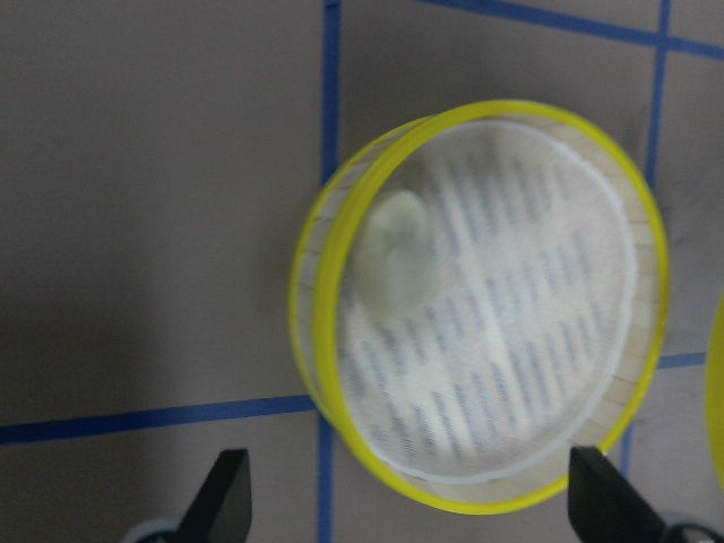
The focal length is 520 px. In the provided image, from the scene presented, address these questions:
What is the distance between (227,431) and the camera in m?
0.291

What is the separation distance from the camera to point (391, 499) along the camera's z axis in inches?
13.26

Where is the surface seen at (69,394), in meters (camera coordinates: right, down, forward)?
(-0.148, 0.061, 0.259)

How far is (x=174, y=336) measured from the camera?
0.274 m

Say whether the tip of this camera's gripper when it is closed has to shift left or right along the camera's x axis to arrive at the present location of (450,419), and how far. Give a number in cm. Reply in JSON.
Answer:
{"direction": "right", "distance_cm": 3.8}

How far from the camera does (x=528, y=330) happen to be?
1.076ft

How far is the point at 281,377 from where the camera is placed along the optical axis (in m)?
0.298

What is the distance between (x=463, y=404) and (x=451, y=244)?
9.7 centimetres

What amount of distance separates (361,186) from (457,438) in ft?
0.554

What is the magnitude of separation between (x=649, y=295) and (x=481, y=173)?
0.433ft

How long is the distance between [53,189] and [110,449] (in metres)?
0.134

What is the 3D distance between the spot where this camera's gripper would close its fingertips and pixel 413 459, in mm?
154

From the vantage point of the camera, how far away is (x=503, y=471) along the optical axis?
32.6 centimetres

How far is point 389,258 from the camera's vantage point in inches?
11.11

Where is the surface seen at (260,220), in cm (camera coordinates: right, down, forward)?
(-5.7, -2.7, 28.2)

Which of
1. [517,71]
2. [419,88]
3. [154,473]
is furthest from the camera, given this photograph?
[517,71]

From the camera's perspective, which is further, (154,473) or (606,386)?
(606,386)

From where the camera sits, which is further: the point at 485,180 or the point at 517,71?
the point at 517,71

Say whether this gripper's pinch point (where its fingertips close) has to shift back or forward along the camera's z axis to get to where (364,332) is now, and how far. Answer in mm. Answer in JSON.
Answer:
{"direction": "forward", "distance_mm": 131}

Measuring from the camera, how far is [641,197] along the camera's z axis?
309 mm

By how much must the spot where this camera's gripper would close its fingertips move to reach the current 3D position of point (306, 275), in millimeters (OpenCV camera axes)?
(-43, -56, 111)

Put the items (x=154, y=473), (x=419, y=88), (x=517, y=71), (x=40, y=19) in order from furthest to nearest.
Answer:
(x=517, y=71) → (x=419, y=88) → (x=154, y=473) → (x=40, y=19)

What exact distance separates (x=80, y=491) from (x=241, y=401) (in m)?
0.090

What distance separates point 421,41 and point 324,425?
233 mm

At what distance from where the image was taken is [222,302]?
0.280 metres

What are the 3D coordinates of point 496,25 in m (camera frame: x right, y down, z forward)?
(0.079, -0.150, 0.319)

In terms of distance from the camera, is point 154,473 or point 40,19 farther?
point 154,473
